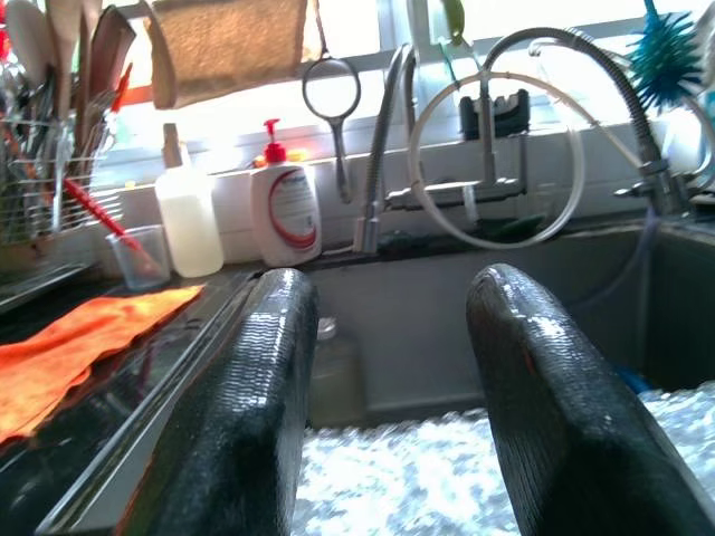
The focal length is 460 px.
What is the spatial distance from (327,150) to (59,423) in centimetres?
48.2

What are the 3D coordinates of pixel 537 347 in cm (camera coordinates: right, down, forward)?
(2.7, 1.2, 6.6)

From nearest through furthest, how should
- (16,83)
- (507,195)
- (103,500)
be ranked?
(103,500) < (16,83) < (507,195)

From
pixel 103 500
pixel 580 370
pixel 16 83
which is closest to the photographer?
pixel 580 370

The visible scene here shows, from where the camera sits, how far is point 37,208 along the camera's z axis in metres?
0.464

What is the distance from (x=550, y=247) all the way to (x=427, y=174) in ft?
0.629

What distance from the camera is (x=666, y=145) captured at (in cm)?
58.2

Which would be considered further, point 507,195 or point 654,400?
point 507,195

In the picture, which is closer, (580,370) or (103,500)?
(580,370)

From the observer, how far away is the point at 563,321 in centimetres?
7.2

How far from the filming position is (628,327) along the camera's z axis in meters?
0.602

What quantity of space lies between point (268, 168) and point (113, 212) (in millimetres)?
231

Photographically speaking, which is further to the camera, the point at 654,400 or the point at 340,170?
the point at 340,170

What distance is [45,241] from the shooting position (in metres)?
0.496

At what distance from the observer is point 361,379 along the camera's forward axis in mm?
585

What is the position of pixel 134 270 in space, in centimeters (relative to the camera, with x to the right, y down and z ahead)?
(-28.8, 0.5, 56.6)

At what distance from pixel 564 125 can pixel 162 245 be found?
0.566 m

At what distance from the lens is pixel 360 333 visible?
1.990 ft

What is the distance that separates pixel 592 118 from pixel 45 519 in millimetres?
613

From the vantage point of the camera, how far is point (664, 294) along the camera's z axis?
0.554m

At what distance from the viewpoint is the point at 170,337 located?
394 mm

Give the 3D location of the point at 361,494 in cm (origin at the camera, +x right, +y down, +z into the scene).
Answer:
(0.1, 8.0, 15.4)

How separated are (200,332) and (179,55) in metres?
0.386
